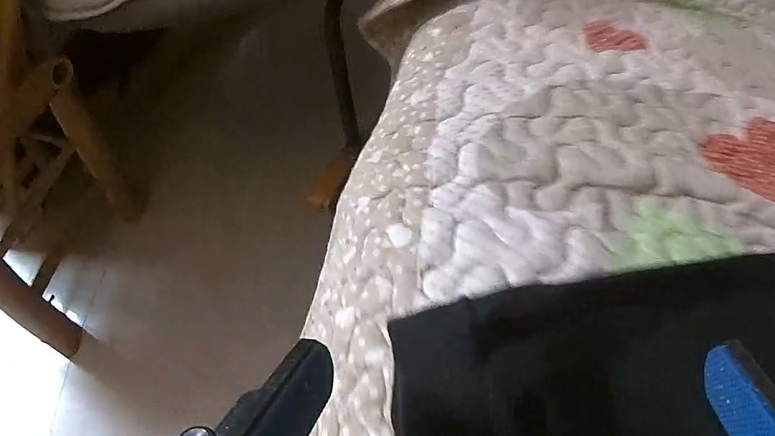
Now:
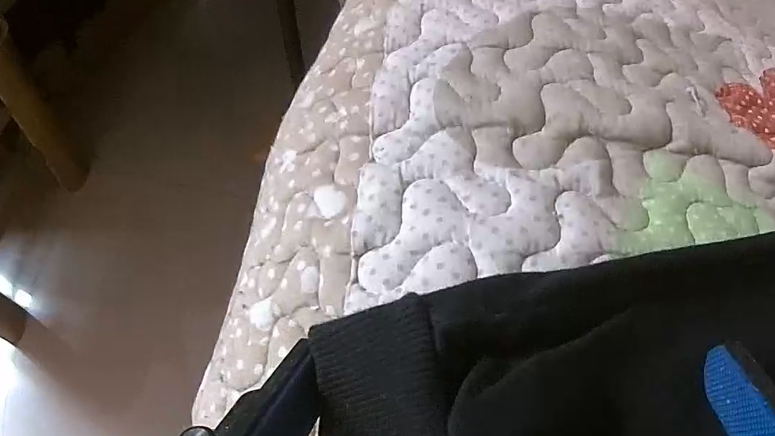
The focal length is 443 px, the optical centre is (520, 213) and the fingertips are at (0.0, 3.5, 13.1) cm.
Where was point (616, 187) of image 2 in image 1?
[612, 224]
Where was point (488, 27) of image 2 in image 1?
[516, 100]
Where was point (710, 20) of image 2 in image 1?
[702, 79]
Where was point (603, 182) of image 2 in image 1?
[602, 220]
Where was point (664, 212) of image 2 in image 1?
[650, 241]
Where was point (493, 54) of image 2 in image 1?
[520, 123]
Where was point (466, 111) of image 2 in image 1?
[500, 169]
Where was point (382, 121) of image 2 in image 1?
[437, 176]
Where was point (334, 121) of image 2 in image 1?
[400, 176]
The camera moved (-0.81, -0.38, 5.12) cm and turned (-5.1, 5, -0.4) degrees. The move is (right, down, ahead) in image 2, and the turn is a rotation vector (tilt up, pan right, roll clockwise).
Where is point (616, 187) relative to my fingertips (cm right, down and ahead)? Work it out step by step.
In image 1: (612, 224)
Lens distortion: small
With the camera's turn undone = (612, 224) rotated by (5.1, -5, 0.4) degrees = (572, 185)
Parallax in x = 572 - 616 = -44 px
Pixels from centre = 572 - 520 = 52 px
Depth = (focal length * move right - pixels from centre * move ahead) / parallax = (443 * (-0.81) - 52 * 5.12) / (-44) = (-358.83 - 266.24) / (-44) = -625.07 / (-44) = 14.2 cm
Right of the camera = (x - centre x) * depth / focal length = (616 - 520) * 14.2 / 443 = 3.1 cm
Down from the camera = (y - centre y) * depth / focal length = (187 - 213) * 14.2 / 443 = -0.8 cm
From the fingertips = (right, down, depth) - fingertips = (3.1, -0.8, 14.2) - (0.0, 3.5, 13.1) = (3.1, -4.3, 1.1) cm
Between the fingers? no
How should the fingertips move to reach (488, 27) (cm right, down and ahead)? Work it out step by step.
In image 1: (516, 100)
Lens distortion: too large to triangulate
Depth: about 16.8 cm
Right of the camera: about -1.3 cm
Down from the camera: about -7.5 cm
From the fingertips = (right, down, depth) - fingertips = (-1.3, -7.5, 16.8) - (0.0, 3.5, 13.1) = (-1.3, -11.0, 3.7) cm
Between the fingers? no
